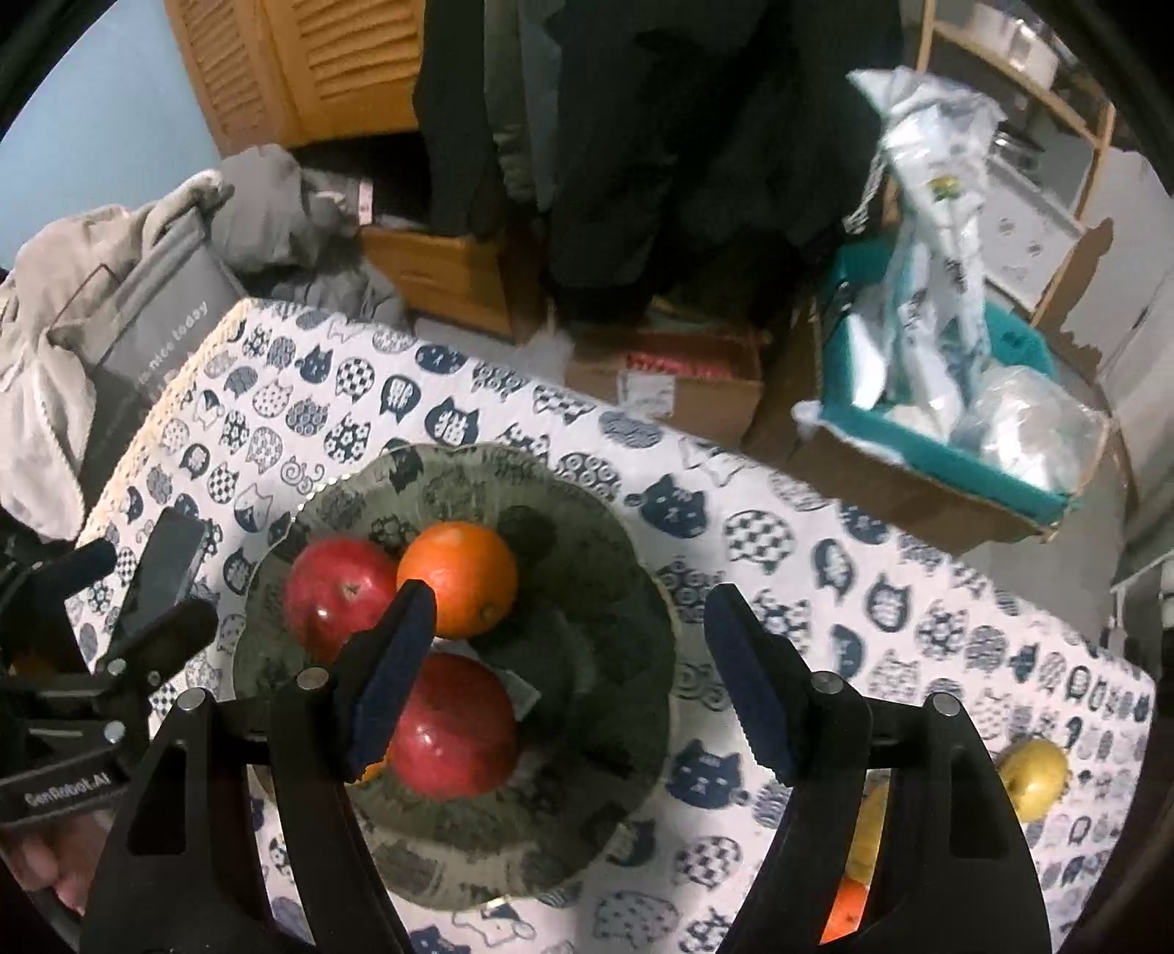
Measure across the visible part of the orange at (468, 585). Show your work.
Physical span ≈ 5.8 cm
Opposite edges: (422, 531), (499, 622)
Span in pixels = √((499 − 422)² + (622 − 531)²) = 119 px
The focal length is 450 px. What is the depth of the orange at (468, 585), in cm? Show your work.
Depth = focal length × physical span / span in pixels = 450 × 5.8 / 119 = 21.9 cm
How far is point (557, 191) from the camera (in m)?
0.363
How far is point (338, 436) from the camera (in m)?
0.309
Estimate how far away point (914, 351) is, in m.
0.321
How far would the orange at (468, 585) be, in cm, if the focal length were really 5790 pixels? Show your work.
Depth = focal length × physical span / span in pixels = 5790 × 5.8 / 119 = 282.2 cm
